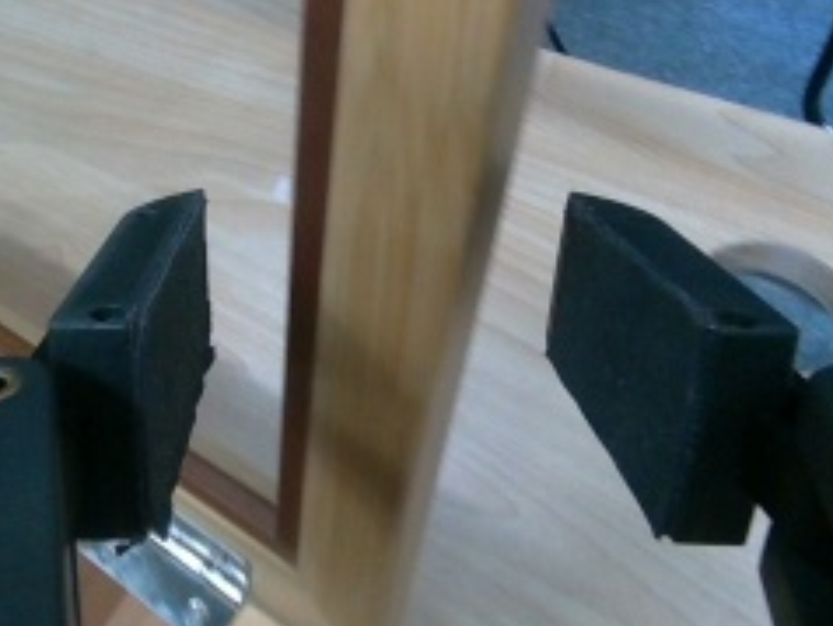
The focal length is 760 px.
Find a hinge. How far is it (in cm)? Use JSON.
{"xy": [176, 571], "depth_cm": 15.6}
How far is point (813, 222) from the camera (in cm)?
26.1
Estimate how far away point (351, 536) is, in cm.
12.5
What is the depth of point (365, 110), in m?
0.088
